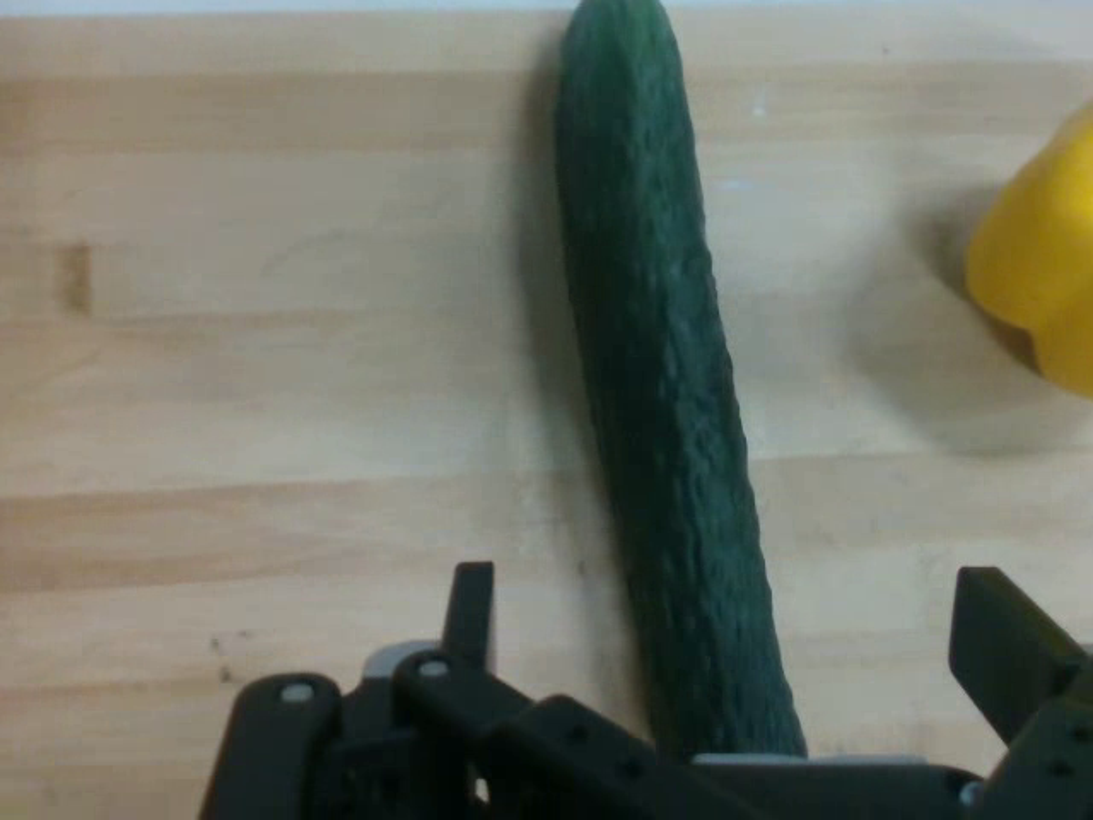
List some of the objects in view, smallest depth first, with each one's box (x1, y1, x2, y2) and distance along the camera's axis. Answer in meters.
green cucumber: [555, 0, 806, 758], 0.254 m
yellow bell pepper: [967, 108, 1093, 396], 0.263 m

